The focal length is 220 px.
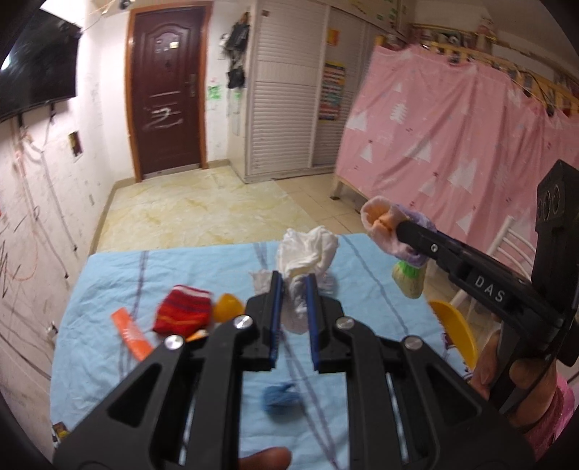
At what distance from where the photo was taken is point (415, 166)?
1.332 m

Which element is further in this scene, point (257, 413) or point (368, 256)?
point (368, 256)

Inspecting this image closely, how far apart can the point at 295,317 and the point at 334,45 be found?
2596 millimetres

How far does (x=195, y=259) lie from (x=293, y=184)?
203.0 cm

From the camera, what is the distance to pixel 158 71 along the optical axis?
1.559 m

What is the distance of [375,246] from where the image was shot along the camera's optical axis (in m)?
0.408

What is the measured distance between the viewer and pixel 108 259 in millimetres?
294

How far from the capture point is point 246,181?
7.283ft

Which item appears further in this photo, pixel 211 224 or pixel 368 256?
pixel 211 224

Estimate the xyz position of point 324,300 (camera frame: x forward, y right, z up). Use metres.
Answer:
(0.095, 0.014, -0.032)

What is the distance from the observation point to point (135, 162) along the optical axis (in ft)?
6.443

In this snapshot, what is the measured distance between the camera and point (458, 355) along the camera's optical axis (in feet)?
0.723

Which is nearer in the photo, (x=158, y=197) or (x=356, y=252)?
(x=356, y=252)

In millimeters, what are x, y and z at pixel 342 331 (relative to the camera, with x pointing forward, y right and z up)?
(73, 18, -37)

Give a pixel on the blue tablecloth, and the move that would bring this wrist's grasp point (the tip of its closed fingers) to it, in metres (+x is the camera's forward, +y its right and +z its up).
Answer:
(109, 289), offset (0.119, -0.287, -0.061)

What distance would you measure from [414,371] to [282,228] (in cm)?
164.4

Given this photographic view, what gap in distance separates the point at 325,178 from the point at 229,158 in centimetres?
115.7

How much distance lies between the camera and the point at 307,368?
21.8cm
